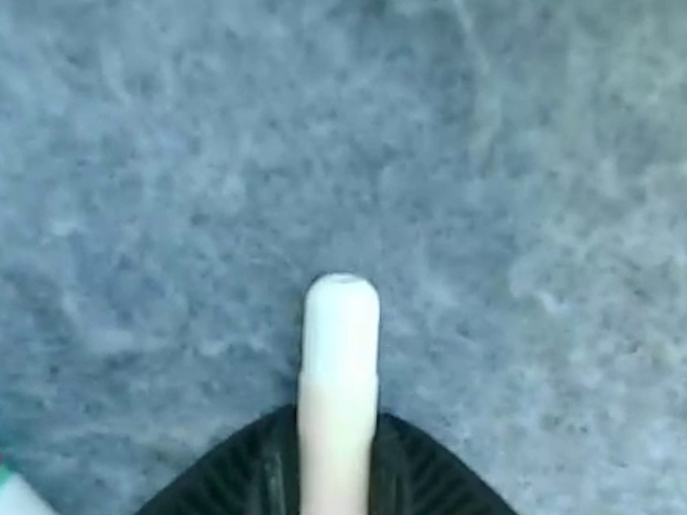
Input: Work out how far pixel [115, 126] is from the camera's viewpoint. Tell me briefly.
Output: Roughly 4.8 in from the viewpoint.
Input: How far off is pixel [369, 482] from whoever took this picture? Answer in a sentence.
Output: Its depth is about 4.8 in.
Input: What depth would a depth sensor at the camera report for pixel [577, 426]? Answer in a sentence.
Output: The depth is 5.3 in.
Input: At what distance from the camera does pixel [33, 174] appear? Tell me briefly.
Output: Roughly 4.9 in from the viewpoint.
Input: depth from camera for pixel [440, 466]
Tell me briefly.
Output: About 4.3 in from the camera.
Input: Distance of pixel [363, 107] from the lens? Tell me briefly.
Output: Estimated at 4.8 in.
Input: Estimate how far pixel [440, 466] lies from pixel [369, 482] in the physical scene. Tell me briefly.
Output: roughly 0.7 in
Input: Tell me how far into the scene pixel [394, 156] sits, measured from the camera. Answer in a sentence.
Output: It's 4.9 in away.
